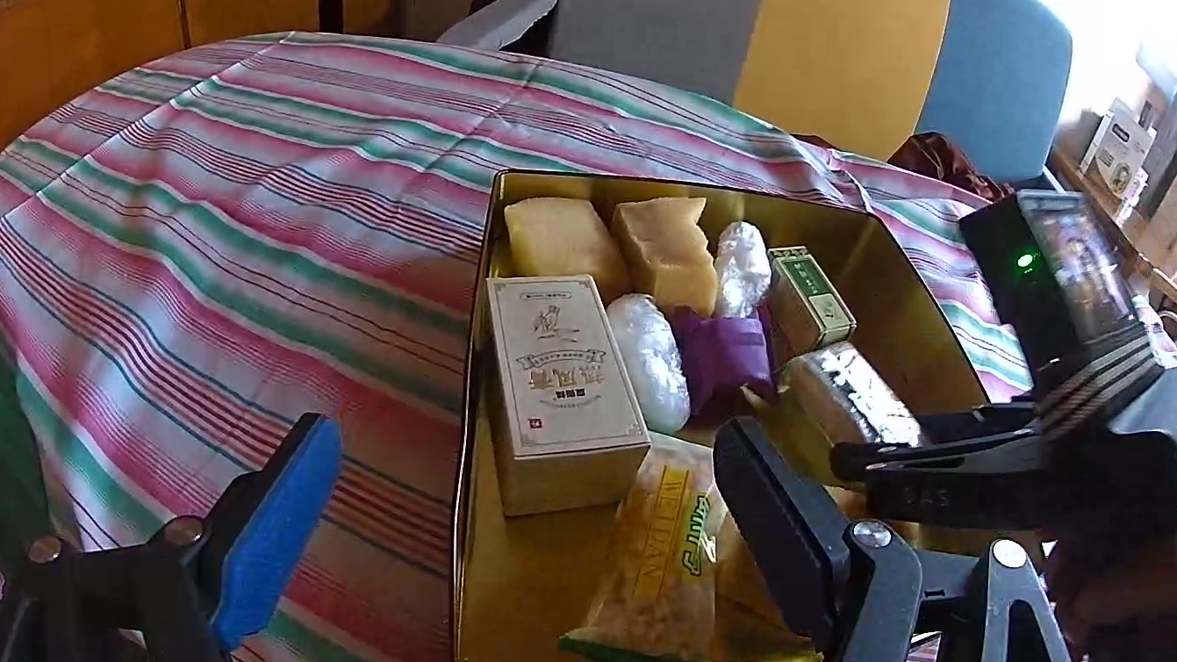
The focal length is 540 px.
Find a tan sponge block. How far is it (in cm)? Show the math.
Pixel: (663, 243)
Opposite edges: (628, 265), (709, 252)
Apparent size = √((709 - 628)² + (265 - 252)²) = 82 px
True size ≈ 4.5 cm
Distance = focal length × true size / apparent size = 540 × 4.5 / 82 = 29.6 cm
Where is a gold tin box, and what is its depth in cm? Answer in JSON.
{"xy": [521, 576], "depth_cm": 19.4}
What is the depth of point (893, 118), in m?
0.844
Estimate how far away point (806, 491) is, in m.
0.083
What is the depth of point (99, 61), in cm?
54.7
